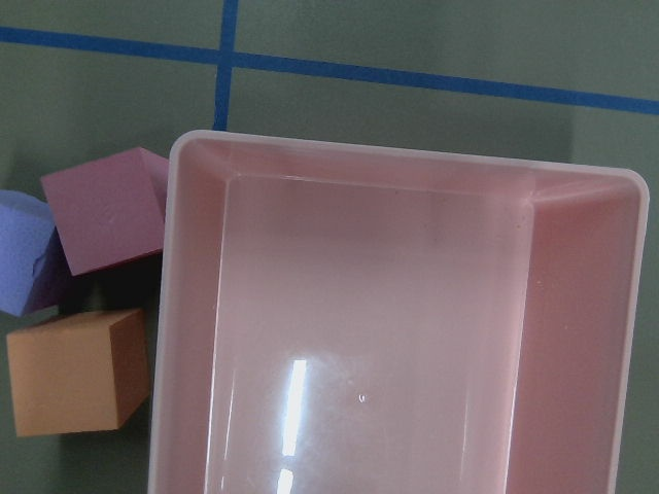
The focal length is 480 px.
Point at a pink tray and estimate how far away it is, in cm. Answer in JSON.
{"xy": [394, 321], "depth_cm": 34.6}
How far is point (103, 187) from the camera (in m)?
0.276
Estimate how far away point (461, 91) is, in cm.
34.2
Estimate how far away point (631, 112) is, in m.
0.349
